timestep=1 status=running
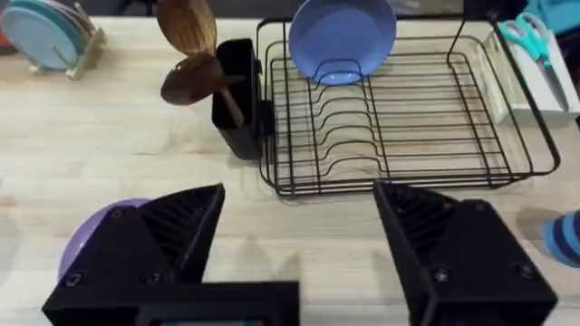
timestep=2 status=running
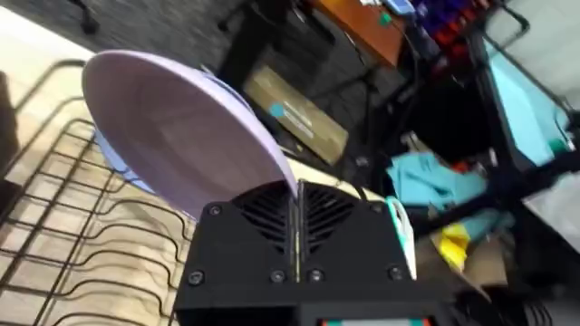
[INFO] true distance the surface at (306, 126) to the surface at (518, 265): 1288 millimeters
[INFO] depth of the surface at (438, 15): 3378 millimeters
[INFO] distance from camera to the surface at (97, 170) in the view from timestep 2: 383 millimeters
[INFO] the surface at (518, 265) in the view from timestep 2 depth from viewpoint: 1659 millimeters
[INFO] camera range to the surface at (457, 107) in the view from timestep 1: 579 millimeters
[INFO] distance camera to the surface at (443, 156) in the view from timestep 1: 535 millimeters
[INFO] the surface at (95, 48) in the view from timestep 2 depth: 1496 millimeters
